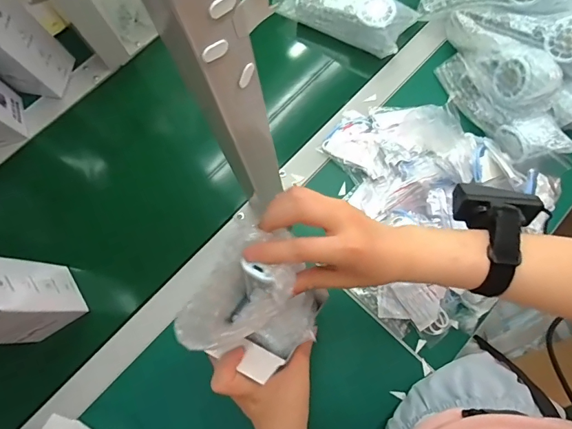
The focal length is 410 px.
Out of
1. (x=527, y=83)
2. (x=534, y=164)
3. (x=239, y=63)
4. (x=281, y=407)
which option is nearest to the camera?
(x=239, y=63)

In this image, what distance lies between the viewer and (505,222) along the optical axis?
1.049 ft

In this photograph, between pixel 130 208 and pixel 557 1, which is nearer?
pixel 557 1

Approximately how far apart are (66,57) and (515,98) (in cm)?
64.5

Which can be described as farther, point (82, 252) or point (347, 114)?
point (82, 252)

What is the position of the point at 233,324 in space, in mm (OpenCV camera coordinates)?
(-41, 88, 332)

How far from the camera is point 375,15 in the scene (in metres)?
0.574

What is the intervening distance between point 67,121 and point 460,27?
0.622 meters

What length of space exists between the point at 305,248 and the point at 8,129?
52.7 centimetres

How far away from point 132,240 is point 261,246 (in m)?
0.535

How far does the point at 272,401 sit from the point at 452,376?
0.746 ft

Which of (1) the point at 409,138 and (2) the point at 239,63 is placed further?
(1) the point at 409,138

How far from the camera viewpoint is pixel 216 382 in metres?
0.328

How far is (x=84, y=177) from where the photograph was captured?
2.343ft

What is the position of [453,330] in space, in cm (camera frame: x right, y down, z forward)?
(21.8, 15.0, 52.0)

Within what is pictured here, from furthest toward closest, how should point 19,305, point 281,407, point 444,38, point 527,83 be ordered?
1. point 444,38
2. point 527,83
3. point 19,305
4. point 281,407

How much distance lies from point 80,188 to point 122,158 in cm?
8.4

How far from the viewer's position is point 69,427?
1.670 ft

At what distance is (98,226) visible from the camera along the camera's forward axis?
736 millimetres

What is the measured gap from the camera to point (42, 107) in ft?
2.073

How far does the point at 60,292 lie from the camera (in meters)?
0.521

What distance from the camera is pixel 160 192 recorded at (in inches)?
29.85

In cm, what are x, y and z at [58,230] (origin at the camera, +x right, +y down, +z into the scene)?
(-38.2, 2.6, 71.7)
